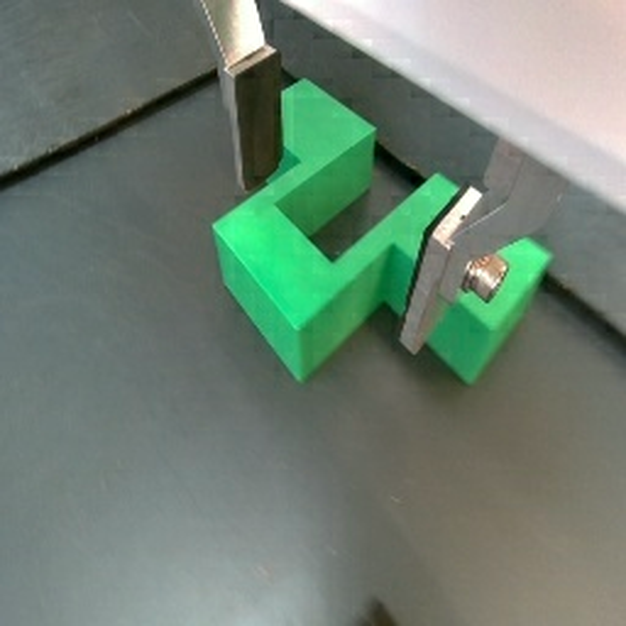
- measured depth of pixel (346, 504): 14.5 centimetres
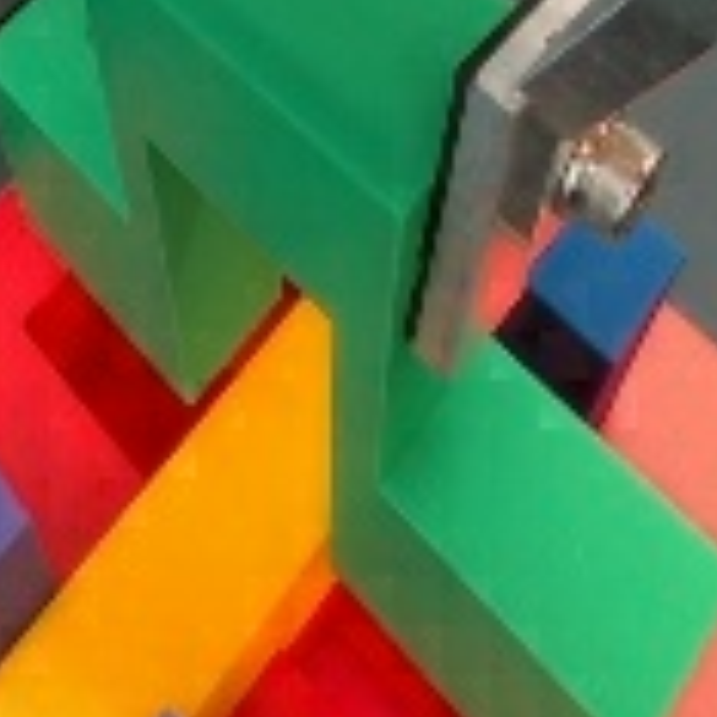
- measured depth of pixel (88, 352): 28.8 centimetres
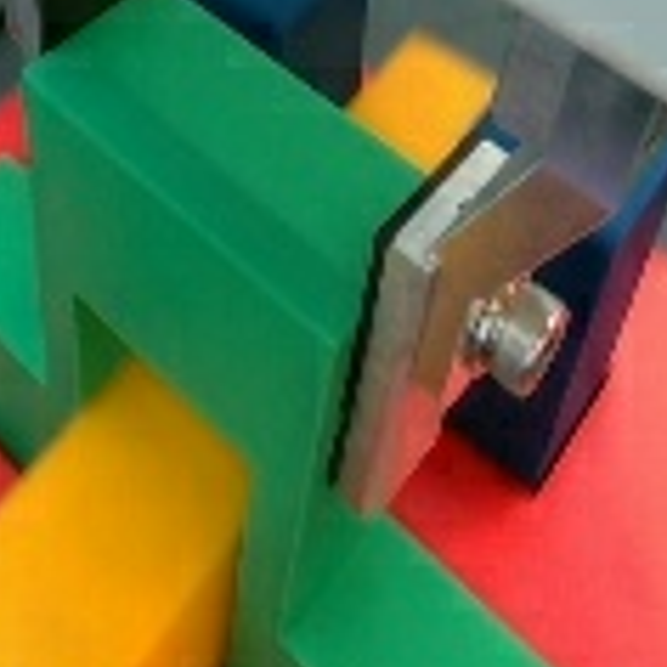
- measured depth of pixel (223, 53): 14.4 centimetres
